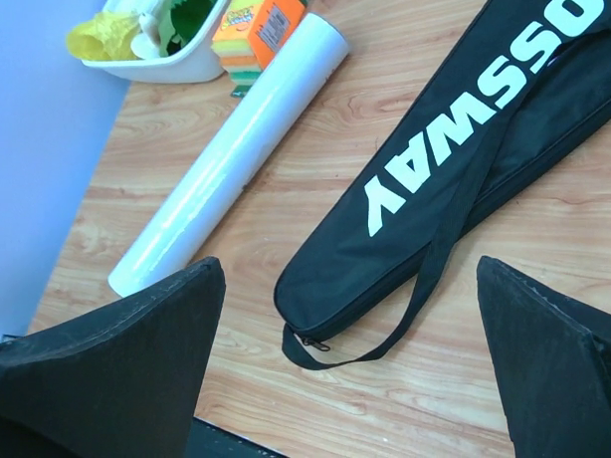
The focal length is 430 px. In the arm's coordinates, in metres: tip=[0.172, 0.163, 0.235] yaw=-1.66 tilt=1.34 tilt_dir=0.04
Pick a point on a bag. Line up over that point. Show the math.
Bag: at (563, 49)
Spot straight below the gripper: (486, 347)
Offset right in the image ≈ 0.102 m
Offset up in the image ≈ 0.232 m
Image right, in the arm's axes = (cos(yaw), sin(yaw)) = (cos(-1.66), sin(-1.66)) = (-0.089, -0.996)
Image up, in the arm's axes = (-sin(yaw), cos(yaw)) = (0.996, -0.089)
Move = offset right * image right + offset up * image up = 0.102 * (-0.089, -0.996) + 0.232 * (0.996, -0.089) = (0.222, -0.122) m
Goal = tip + move = (0.172, 0.163) + (0.222, -0.122) = (0.394, 0.041) m
Distance to move = sqrt(0.222^2 + (-0.122)^2) = 0.253 m
Lined up to begin with (within 0.02 m)? 0.253 >= 0.02, so no
